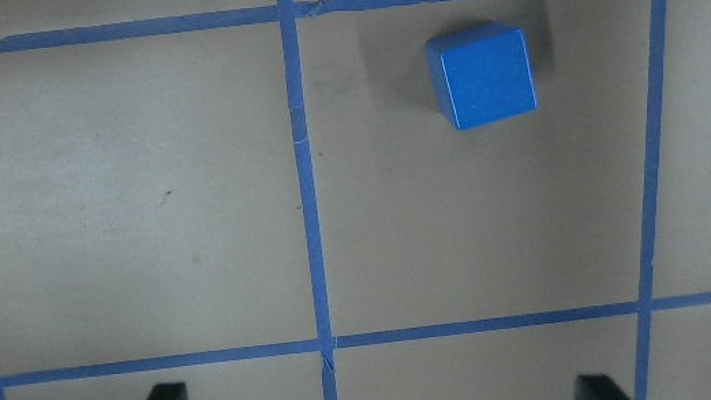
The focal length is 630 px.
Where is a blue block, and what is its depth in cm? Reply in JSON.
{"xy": [481, 67], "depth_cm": 36.3}
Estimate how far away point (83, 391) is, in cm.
47.1
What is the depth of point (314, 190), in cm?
43.3
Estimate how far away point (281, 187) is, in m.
0.432
